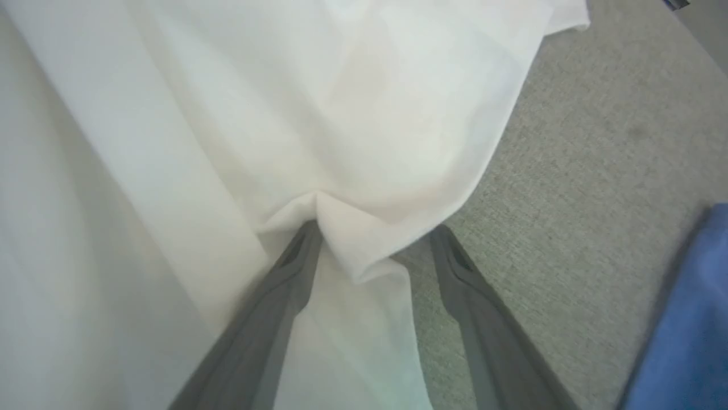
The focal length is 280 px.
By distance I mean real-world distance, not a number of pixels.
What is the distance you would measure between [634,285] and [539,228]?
49 millimetres

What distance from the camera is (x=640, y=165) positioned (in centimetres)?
10.6

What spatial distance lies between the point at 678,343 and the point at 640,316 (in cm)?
2.5

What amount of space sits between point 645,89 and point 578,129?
36 mm

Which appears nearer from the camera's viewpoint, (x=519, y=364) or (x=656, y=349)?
(x=519, y=364)

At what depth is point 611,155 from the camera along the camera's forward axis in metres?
0.105

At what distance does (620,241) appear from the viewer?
0.351 ft

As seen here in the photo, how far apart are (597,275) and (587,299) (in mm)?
10

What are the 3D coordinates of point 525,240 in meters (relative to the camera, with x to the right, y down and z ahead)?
(0.059, 0.013, 0.103)

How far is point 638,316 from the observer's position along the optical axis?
4.30 inches

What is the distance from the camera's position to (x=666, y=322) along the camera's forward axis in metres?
0.111

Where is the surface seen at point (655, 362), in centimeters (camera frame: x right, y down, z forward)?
(12.2, 6.6, 11.1)

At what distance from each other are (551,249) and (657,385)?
0.081m

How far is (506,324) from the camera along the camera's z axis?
0.218 feet

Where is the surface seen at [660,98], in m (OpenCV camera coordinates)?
(0.118, -0.042, 0.107)

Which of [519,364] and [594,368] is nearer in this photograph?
[519,364]

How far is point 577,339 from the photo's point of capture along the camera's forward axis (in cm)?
10.4

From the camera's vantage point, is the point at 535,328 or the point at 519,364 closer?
the point at 519,364

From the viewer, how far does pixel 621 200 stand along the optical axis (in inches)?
4.18

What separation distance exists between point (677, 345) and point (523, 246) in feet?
0.284

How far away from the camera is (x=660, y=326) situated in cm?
11.1
